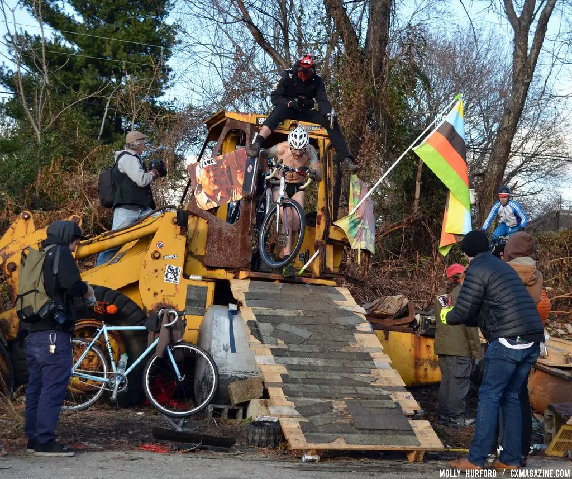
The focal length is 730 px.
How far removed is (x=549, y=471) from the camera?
5.77 meters

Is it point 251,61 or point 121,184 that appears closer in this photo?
point 121,184

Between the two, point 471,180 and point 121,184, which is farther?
point 471,180

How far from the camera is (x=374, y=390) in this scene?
6.90 meters

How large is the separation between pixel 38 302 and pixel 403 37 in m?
12.7

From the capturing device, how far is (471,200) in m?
10.5

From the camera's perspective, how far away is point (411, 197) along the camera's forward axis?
54.8 feet

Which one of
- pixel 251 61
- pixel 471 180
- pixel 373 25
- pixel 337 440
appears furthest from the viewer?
pixel 471 180

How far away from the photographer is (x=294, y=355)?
7.12m

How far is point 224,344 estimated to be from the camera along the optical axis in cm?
788

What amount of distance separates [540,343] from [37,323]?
163 inches

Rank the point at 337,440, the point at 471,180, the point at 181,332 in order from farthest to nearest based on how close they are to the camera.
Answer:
the point at 471,180 > the point at 181,332 > the point at 337,440

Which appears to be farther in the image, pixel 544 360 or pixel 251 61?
pixel 251 61

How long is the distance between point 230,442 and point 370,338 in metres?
2.10

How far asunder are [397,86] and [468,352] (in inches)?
357

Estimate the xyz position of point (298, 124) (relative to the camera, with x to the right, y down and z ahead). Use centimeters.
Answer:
(15, -145, 916)

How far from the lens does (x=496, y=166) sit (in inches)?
618

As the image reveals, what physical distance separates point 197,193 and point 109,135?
1226cm

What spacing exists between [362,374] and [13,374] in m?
3.73

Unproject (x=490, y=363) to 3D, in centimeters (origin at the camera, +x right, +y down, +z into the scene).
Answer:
(168, 101, 598)

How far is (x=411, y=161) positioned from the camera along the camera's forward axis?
53.3 feet

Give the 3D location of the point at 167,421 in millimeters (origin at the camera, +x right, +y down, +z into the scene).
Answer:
(-1210, 1857, 7414)

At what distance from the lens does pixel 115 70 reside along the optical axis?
67.8 feet
